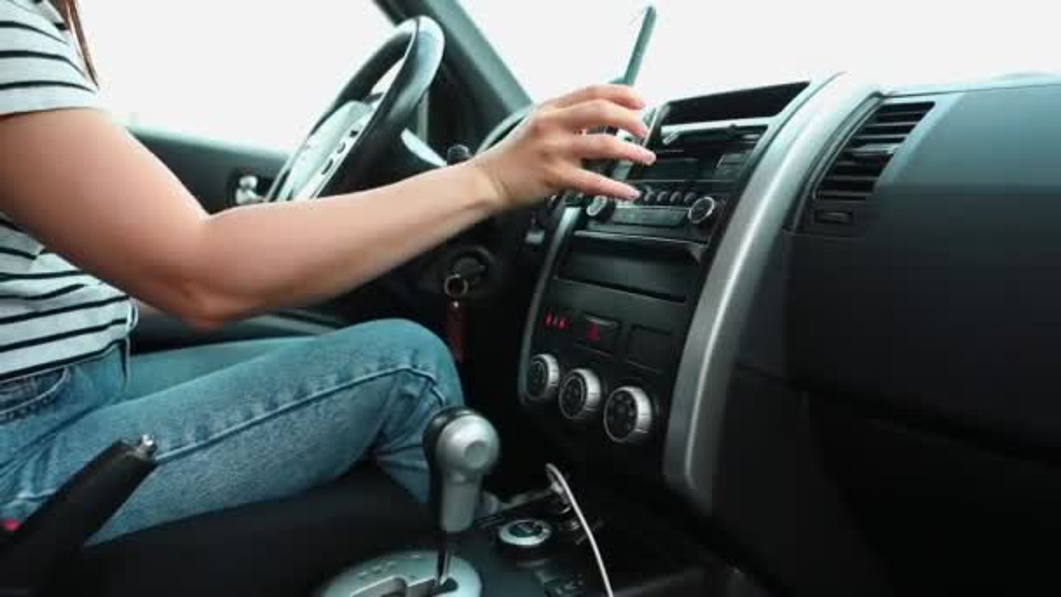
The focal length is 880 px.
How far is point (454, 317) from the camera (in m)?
1.165
